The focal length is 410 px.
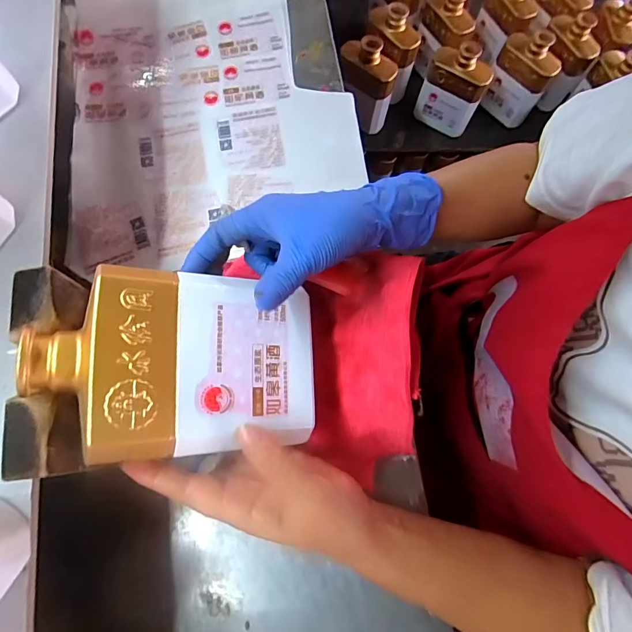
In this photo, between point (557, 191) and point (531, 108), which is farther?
point (531, 108)

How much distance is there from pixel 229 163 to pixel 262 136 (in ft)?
0.155

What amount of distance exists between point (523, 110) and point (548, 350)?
2.527 ft

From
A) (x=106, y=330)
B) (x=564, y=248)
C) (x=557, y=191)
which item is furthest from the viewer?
(x=557, y=191)

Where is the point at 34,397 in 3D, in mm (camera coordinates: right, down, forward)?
(-154, 45, 222)

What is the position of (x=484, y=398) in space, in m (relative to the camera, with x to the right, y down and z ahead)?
(0.158, 0.077, 0.382)

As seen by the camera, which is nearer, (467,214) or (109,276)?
(109,276)

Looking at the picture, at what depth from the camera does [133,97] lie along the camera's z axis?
1.469 ft

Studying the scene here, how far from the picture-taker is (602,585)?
27.4 cm

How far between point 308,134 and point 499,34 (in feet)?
2.261

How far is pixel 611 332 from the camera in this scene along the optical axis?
25.3 centimetres

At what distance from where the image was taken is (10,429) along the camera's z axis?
21.8 cm

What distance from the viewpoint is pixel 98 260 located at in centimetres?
39.8

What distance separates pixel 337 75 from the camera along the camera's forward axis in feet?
1.464

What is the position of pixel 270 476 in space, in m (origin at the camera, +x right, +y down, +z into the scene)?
(-0.026, 0.089, 0.227)

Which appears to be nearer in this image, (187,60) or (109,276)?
(109,276)

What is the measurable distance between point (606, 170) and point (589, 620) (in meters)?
0.299

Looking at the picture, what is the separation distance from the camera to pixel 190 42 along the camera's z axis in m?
0.470

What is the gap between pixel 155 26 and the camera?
47.7cm

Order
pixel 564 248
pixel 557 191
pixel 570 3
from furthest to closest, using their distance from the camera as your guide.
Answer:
pixel 570 3
pixel 557 191
pixel 564 248

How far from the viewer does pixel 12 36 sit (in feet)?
1.172

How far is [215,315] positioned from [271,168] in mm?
231

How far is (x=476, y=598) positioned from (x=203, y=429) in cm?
20.7
